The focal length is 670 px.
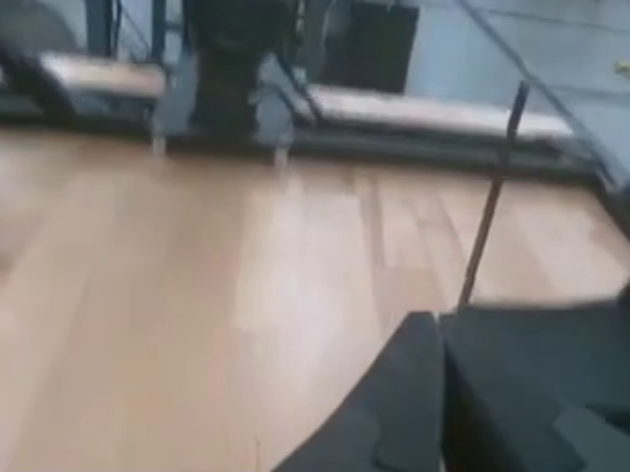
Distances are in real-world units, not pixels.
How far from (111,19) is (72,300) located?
5.369ft

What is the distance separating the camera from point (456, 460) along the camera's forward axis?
0.089 m

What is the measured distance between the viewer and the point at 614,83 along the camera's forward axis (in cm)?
345.4

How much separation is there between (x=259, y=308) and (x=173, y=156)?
214 mm

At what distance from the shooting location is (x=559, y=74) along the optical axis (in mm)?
3409

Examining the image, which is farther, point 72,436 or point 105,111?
point 105,111

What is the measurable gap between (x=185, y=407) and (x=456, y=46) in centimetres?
344.1

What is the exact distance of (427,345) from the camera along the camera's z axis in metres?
0.092

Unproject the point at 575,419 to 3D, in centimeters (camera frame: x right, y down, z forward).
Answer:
(2.8, 2.0, 6.9)

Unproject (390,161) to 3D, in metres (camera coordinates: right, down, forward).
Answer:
(0.073, -0.070, 0.633)

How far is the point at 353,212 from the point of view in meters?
0.553

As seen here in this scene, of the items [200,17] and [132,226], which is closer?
[132,226]

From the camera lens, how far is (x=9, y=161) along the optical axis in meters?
0.551

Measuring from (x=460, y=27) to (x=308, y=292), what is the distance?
369.9cm

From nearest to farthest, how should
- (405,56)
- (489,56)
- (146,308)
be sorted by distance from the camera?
(146,308) < (405,56) < (489,56)

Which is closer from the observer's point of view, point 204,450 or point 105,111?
point 204,450

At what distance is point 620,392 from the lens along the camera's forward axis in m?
0.297

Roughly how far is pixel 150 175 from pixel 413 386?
507 millimetres

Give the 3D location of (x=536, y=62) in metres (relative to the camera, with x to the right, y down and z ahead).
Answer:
(1.188, -0.927, 3.522)

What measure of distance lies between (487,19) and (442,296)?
3.929 metres

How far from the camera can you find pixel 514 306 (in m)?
0.340

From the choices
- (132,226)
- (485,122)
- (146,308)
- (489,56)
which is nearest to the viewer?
(146,308)

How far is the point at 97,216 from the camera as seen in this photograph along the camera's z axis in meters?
0.501
